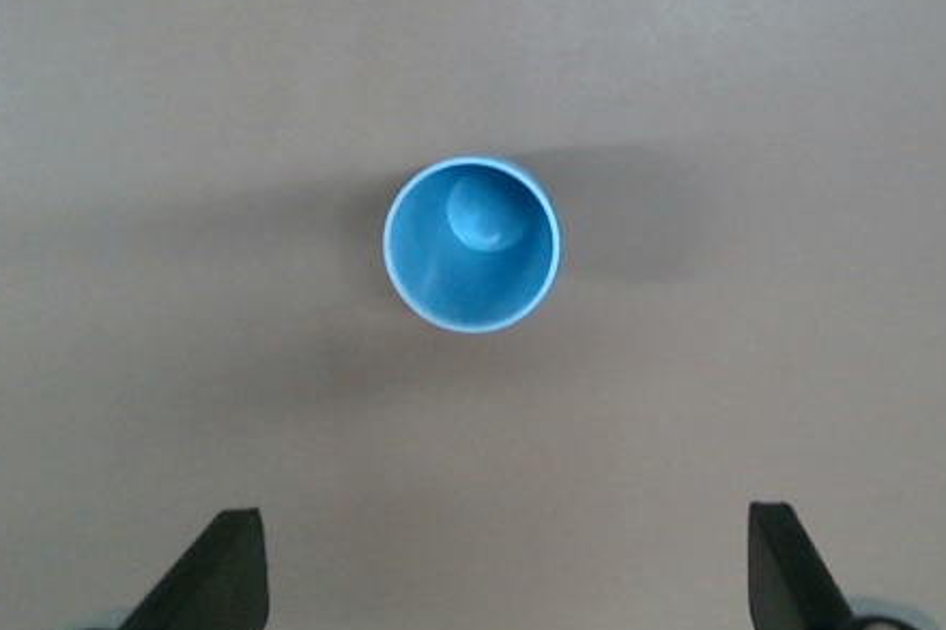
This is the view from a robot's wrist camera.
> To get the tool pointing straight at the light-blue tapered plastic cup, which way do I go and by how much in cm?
It needs 3.6 cm to the left and 1.4 cm up.
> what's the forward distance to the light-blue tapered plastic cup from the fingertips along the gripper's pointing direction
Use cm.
30.6 cm from the fingertips.
